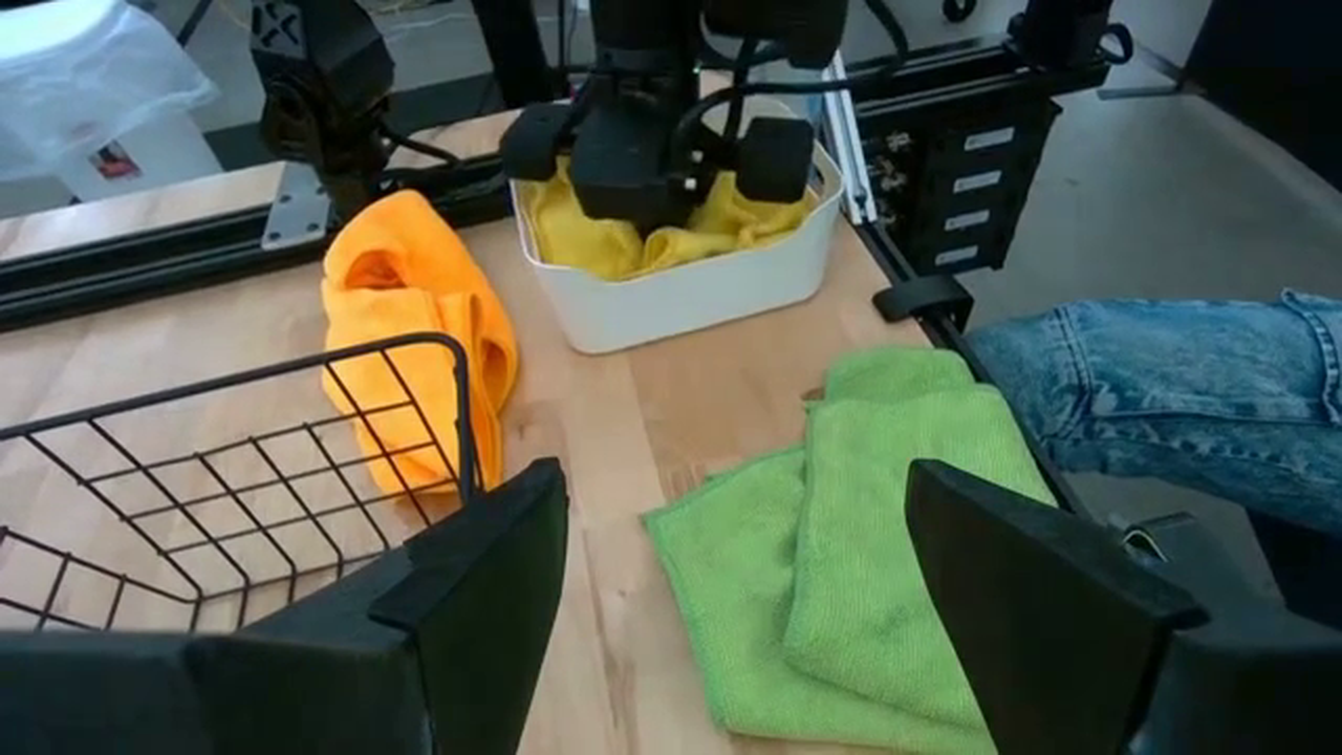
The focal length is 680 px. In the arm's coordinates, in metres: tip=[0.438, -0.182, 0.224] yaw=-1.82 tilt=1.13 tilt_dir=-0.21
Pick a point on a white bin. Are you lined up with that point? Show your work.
White bin: at (703, 294)
Spot straight below the gripper: below the image
Error right in the image ≈ -0.008 m
Error up in the image ≈ 0.270 m
Image right, in the arm's axes = (cos(yaw), sin(yaw)) = (cos(-1.82), sin(-1.82)) = (-0.247, -0.969)
Image up, in the arm's axes = (-sin(yaw), cos(yaw)) = (0.969, -0.247)
Move = error right × image right + error up × image up = -0.008 × (-0.247, -0.969) + 0.270 × (0.969, -0.247) = (0.264, -0.059) m
Goal = tip + move = (0.438, -0.182) + (0.264, -0.059) = (0.702, -0.241) m
Distance to move = √(0.264² + (-0.059)²) = 0.271 m
Lined up (within 0.02 m)? 0.271 ≥ 0.02, so no
